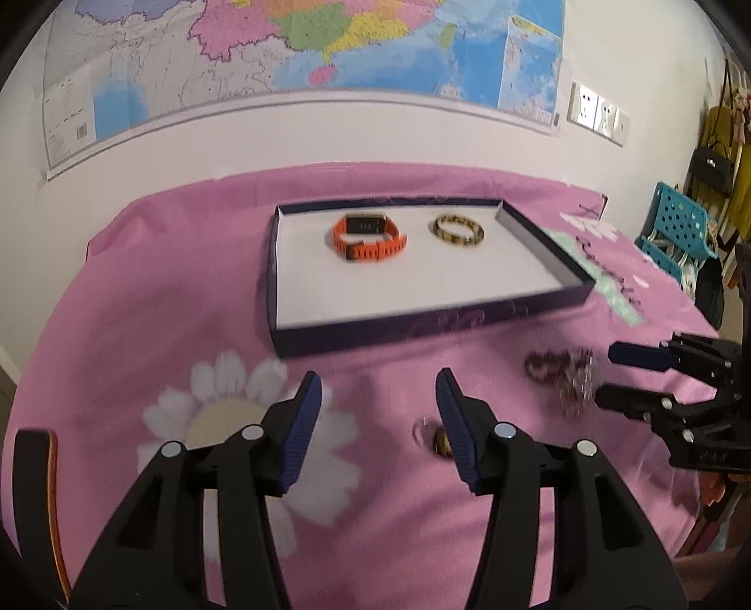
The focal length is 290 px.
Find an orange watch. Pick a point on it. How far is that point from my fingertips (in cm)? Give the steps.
Where the fingertips would meet: at (377, 378), depth ~ 13.1 cm
Orange watch: at (358, 223), depth ~ 29.5 cm
Forward = object depth - fingertip depth = 29.5 - 13.1 = 16.4 cm
Right of the fingertips ~ -2.0 cm
Down from the fingertips ~ -11.8 cm
Total distance = sqrt(forward**2 + right**2 + down**2) = sqrt(16.4**2 + (-2.0)**2 + (-11.8)**2) = 20.3 cm
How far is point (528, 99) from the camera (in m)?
0.355
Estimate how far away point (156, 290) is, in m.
0.221
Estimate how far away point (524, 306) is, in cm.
21.3
